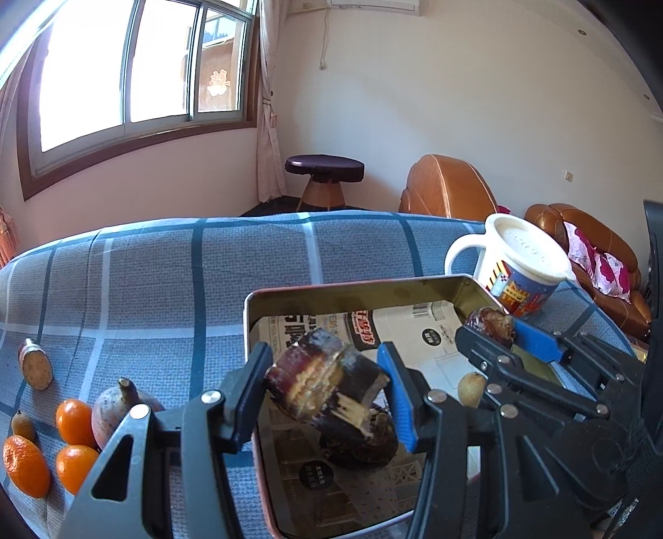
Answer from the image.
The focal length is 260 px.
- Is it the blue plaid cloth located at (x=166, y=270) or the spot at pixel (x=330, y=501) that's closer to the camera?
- The spot at pixel (x=330, y=501) is nearer.
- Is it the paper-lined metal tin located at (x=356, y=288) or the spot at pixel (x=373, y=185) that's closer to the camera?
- The paper-lined metal tin located at (x=356, y=288) is nearer.
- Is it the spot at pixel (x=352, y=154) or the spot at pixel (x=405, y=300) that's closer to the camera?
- The spot at pixel (x=405, y=300) is nearer.
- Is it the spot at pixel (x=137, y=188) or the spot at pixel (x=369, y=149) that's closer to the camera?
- The spot at pixel (x=137, y=188) is nearer.
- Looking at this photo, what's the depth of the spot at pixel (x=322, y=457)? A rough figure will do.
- Estimated at 121 millimeters.
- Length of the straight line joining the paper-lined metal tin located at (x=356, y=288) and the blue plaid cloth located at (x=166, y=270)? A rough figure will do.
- About 167 millimeters.
